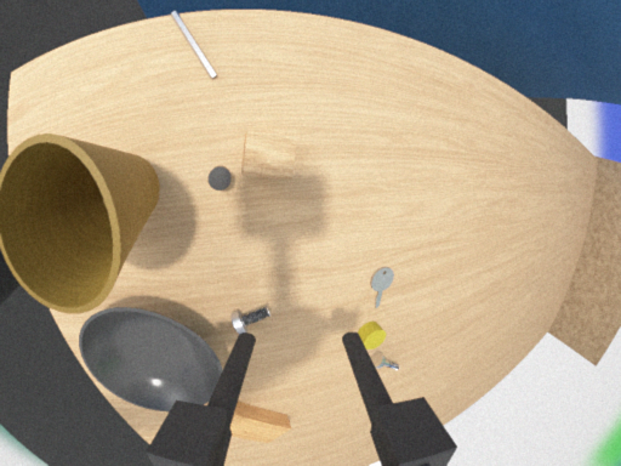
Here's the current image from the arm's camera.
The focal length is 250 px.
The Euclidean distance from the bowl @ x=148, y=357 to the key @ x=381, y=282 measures 233 mm.
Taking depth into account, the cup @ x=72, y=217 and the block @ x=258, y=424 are 268 mm apart.
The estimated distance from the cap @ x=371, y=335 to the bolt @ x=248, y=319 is 126 mm.
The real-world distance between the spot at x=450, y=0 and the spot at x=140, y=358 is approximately 816 mm.
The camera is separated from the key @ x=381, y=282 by 230 mm.
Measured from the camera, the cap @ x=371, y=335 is 233 mm away.
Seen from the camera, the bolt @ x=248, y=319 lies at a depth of 184 mm.
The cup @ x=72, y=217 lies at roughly 96 mm from the camera.
